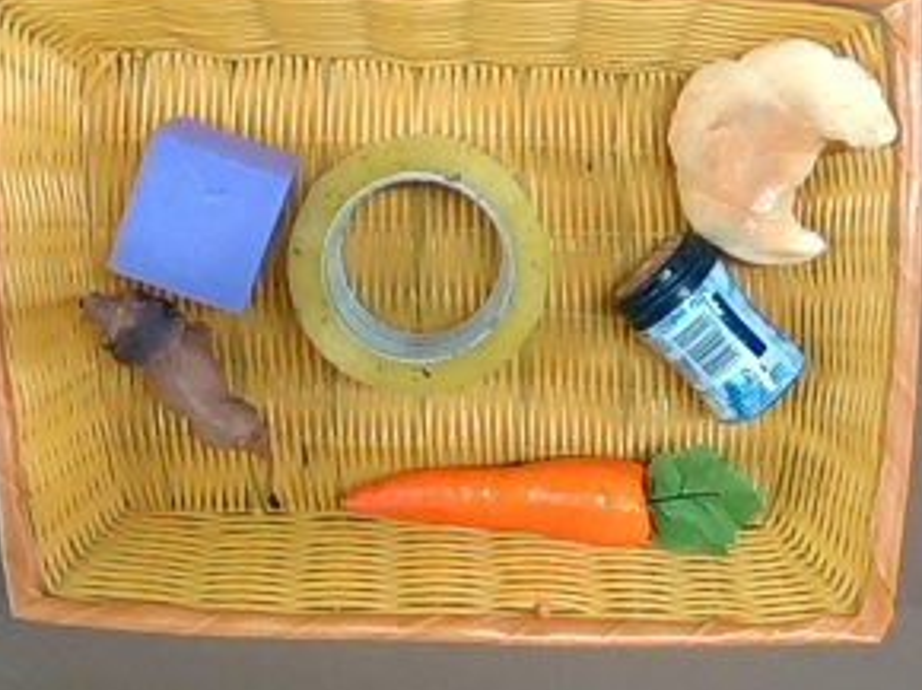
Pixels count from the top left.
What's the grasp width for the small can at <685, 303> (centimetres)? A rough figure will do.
4 centimetres.
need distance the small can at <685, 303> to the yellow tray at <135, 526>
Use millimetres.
277 millimetres.
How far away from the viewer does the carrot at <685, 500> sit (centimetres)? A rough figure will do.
56 centimetres.
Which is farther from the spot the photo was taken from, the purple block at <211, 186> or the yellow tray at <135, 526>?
The yellow tray.
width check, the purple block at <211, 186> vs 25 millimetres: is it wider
Yes.
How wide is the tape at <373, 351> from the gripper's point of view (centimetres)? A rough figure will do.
11 centimetres.
